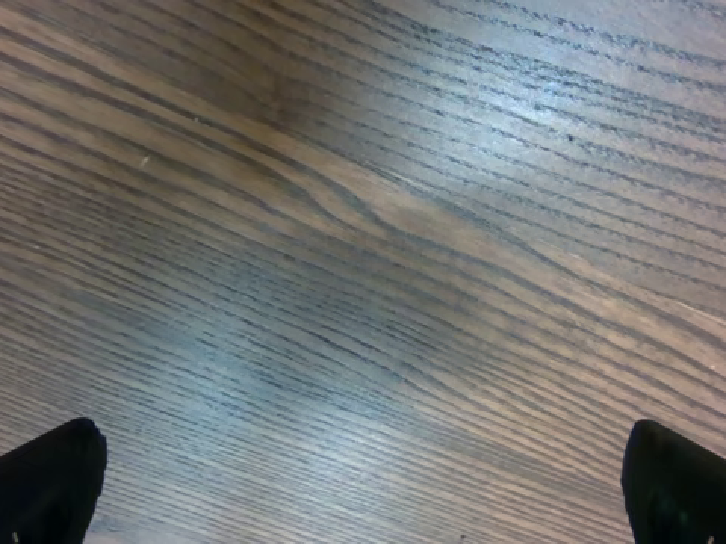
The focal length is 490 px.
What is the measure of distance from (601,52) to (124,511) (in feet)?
0.738

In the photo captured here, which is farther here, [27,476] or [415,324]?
[415,324]

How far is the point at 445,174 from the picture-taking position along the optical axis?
0.144 metres

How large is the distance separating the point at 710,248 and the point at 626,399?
5.7 centimetres

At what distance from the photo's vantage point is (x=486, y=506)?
0.187 metres

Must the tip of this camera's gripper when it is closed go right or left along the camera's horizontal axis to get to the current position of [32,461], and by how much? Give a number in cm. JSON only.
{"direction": "left", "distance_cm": 5.1}

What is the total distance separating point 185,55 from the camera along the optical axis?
0.433ft

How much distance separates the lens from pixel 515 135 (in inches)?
5.51

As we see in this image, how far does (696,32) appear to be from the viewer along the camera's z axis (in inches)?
5.16

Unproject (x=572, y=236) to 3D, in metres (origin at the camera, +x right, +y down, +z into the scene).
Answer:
(0.064, -0.011, 0.150)

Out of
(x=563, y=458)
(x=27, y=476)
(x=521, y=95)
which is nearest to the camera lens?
(x=27, y=476)

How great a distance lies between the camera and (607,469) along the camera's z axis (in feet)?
0.594

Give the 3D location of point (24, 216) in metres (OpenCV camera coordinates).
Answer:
(-0.102, -0.017, 0.147)

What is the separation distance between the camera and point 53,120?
5.40 inches

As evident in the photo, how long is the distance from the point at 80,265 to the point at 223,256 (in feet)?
0.148

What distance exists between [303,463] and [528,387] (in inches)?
3.35

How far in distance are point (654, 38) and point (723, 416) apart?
13.2 centimetres

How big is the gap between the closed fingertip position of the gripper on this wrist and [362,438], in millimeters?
84

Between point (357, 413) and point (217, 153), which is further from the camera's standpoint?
point (357, 413)

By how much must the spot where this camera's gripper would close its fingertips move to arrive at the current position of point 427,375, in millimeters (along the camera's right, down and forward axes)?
(23, 1, 72)

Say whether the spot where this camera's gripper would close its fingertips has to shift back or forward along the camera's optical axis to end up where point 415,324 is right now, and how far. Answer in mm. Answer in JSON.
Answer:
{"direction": "forward", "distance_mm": 65}

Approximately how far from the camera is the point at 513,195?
0.146m

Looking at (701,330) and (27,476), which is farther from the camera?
(701,330)

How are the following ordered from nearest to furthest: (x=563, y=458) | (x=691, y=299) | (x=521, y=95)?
1. (x=521, y=95)
2. (x=691, y=299)
3. (x=563, y=458)

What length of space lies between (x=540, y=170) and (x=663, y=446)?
88 mm

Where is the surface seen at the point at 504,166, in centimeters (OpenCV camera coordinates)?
(4.1, -3.1, 14.3)

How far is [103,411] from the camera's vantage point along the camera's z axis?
171 millimetres
